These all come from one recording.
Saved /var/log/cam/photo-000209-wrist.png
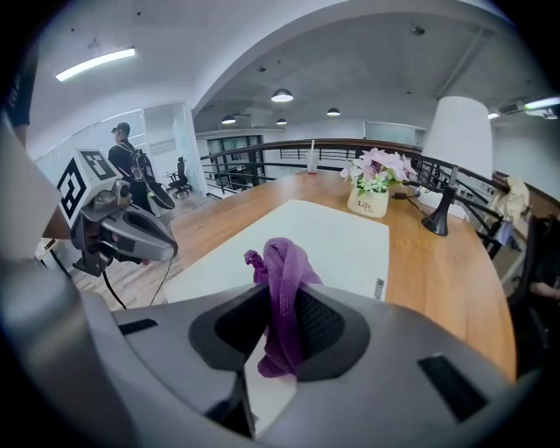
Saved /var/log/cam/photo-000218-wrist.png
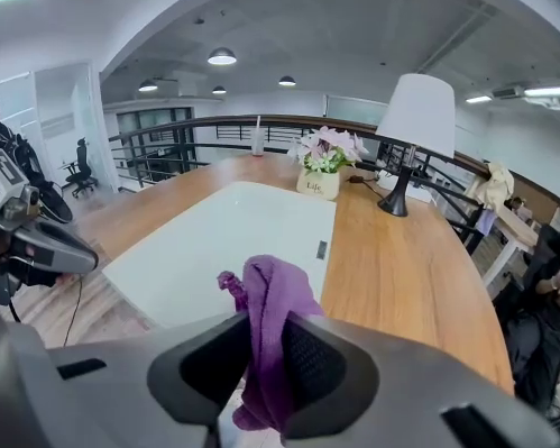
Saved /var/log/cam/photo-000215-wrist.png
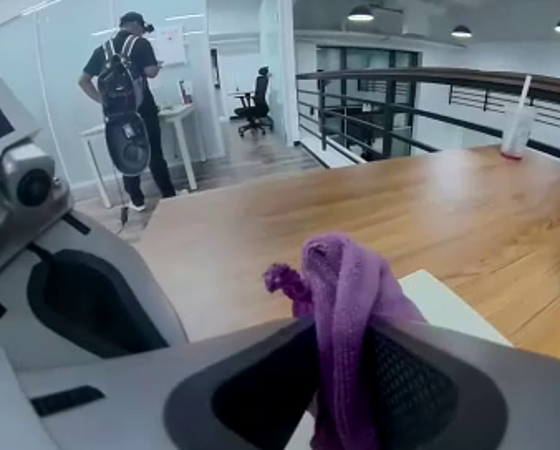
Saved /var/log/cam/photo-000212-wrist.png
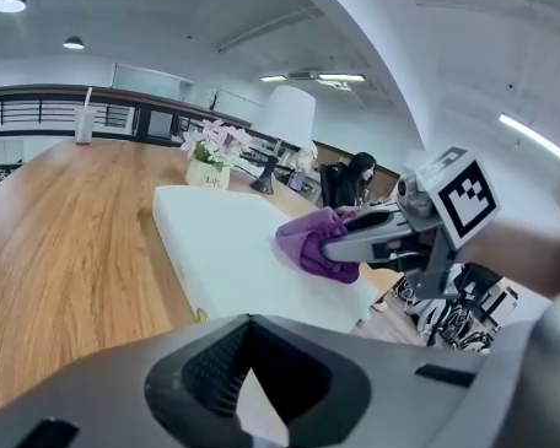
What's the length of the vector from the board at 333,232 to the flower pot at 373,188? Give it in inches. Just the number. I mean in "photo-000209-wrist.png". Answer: 6.8
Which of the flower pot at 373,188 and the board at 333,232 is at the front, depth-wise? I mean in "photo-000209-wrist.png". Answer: board
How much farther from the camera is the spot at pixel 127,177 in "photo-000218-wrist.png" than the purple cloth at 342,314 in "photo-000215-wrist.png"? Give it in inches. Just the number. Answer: 93.5
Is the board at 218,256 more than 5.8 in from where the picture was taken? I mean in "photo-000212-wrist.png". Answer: yes
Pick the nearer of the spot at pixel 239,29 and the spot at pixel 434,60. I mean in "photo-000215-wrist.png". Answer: spot at pixel 239,29
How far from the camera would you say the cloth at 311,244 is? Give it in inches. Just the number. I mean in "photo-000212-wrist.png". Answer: 9.0
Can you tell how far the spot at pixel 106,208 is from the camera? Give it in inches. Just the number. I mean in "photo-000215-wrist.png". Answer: 111.1
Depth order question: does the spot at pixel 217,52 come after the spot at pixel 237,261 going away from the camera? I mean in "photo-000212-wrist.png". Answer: yes
